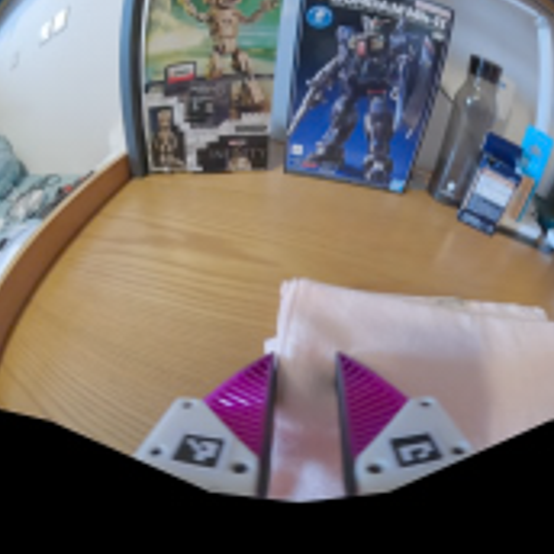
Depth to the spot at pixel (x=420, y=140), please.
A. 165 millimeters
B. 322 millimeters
B. 322 millimeters

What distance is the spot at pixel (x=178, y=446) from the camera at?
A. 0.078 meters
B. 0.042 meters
A. 0.078 meters

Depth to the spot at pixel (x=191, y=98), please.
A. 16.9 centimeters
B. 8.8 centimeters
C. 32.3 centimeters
C. 32.3 centimeters

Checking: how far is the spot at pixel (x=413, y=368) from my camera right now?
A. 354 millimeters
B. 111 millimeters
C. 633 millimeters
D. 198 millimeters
D. 198 millimeters

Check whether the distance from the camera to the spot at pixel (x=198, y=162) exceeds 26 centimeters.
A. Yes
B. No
A. Yes

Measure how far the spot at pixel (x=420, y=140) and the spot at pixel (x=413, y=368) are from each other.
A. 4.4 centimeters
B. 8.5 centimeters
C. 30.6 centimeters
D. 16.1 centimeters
C. 30.6 centimeters

